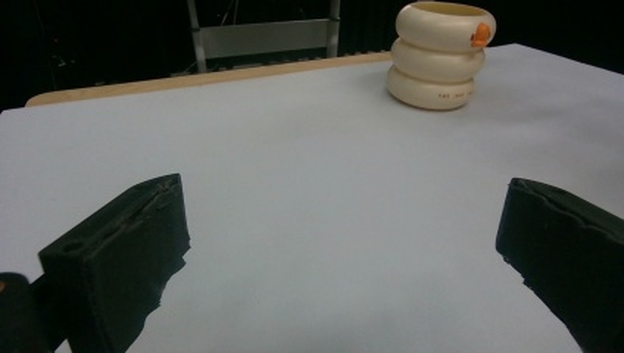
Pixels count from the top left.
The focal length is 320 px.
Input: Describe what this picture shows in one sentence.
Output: Between two dark gripper fingers is a mostly bare white tabletop, with a cream-coloured container shaped like stacked rings standing near its far edge against a dark background.
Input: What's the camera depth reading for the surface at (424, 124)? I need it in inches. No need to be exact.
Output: 13 inches
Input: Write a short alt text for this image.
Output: A cream ringed container on a white table, seen between dark gripper fingers.
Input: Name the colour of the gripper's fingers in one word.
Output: Black
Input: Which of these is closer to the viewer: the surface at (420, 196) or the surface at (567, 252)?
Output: the surface at (567, 252)
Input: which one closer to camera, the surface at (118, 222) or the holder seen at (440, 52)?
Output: the surface at (118, 222)
